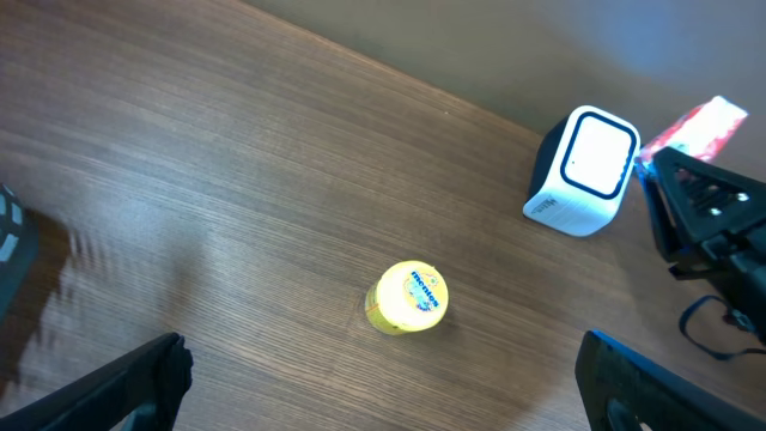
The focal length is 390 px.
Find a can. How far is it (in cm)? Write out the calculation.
Position in the image: (408, 297)
Opposite edges: (399, 264), (412, 332)
Size in the image = √((412 - 399)² + (332 - 264)²) = 69 px
True size ≈ 5.4 cm
Distance from the camera = focal length × true size / size in the image = 390 × 5.4 / 69 = 30.5 cm
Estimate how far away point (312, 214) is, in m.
0.414
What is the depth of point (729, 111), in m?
0.302
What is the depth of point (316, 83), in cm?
47.1
